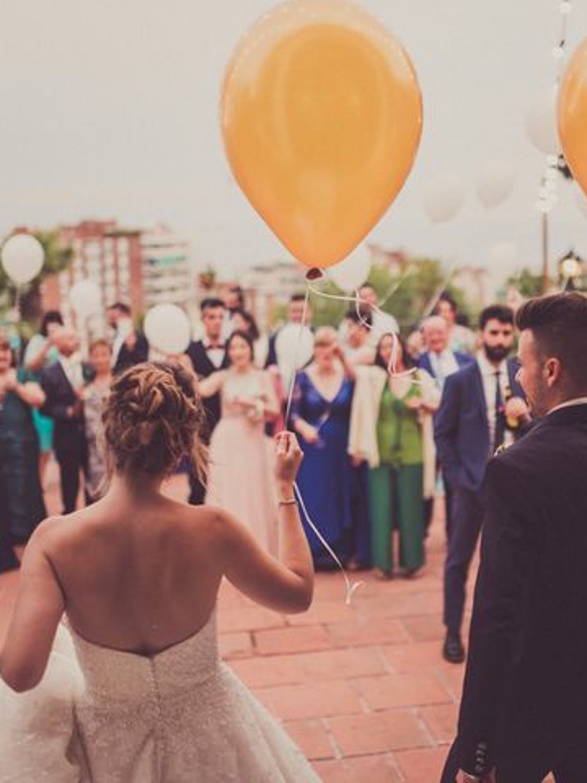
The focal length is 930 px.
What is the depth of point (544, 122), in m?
5.090
